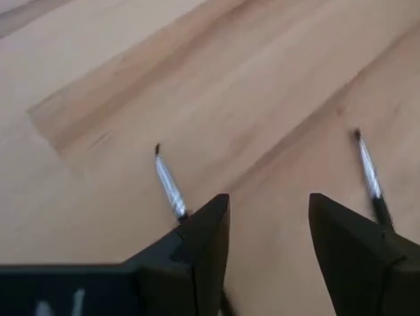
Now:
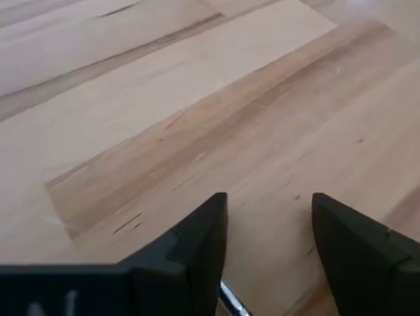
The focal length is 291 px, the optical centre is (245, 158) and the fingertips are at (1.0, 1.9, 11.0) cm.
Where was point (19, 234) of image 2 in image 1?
[14, 150]
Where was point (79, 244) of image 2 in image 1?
[64, 157]
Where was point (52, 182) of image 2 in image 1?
[32, 108]
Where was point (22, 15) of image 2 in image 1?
out of view
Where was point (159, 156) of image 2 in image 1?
[118, 86]
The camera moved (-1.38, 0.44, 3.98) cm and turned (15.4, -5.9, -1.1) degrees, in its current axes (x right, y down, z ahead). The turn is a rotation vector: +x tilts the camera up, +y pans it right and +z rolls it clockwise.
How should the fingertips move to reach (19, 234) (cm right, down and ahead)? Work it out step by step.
Same point in image 1: (14, 150)
Lens distortion: small
Without the rotation = (14, 150) rotated by (-15.4, 5.9, 1.1) degrees = (54, 223)
Shift in x = 54 - 19 = 35 px
Pixels from centre = 54 - 245 = -191 px
Depth = (focal length * move right - pixels from centre * move ahead) / shift = (291 * (-1.38) - (-191) * 3.98) / 35 = (-401.58 - (-760.18)) / 35 = 358.6 / 35 = 10.2 cm
Right of the camera: about -8.1 cm
Down from the camera: about 2.7 cm
Offset = (right, down, depth) - fingertips = (-8.1, 2.7, 10.2) - (1.0, 1.9, 11.0) = (-9.1, 0.8, -0.8) cm
Between the fingers? no
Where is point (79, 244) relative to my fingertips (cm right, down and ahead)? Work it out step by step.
Same point in image 1: (64, 157)
Lens distortion: small
Without the rotation = (64, 157) rotated by (-15.4, 5.9, 1.1) degrees = (97, 232)
Shift in x = 97 - 79 = 18 px
Pixels from centre = 97 - 245 = -148 px
Depth = (focal length * move right - pixels from centre * move ahead) / shift = (291 * (-1.38) - (-148) * 3.98) / 18 = (-401.58 - (-589.04)) / 18 = 187.46 / 18 = 10.4 cm
Right of the camera = (x - centre x) * depth / focal length = (79 - 245) * 10.4 / 291 = -5.9 cm
Down from the camera = (y - centre y) * depth / focal length = (244 - 158) * 10.4 / 291 = 3.1 cm
Offset = (right, down, depth) - fingertips = (-5.9, 3.1, 10.4) - (1.0, 1.9, 11.0) = (-6.9, 1.2, -0.6) cm
Between the fingers? no
